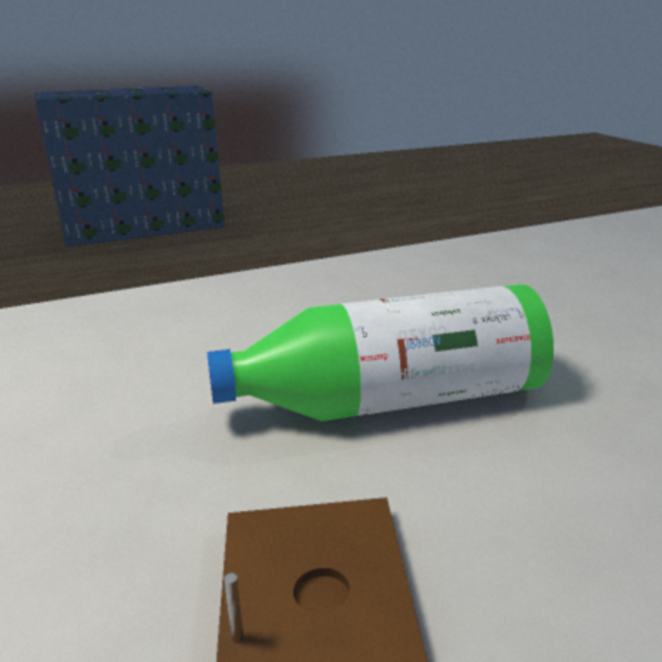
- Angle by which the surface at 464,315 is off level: 30 deg
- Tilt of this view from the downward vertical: 64 deg
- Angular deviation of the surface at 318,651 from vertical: 90 deg
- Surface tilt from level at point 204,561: 0 deg
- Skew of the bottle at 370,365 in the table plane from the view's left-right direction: 12 deg
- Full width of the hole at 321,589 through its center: 2.3 cm
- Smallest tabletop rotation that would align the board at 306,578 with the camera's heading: 4 deg
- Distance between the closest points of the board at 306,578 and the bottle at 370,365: 6.3 cm
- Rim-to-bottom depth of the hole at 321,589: 0.5 cm
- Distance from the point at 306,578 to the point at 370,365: 12.1 cm
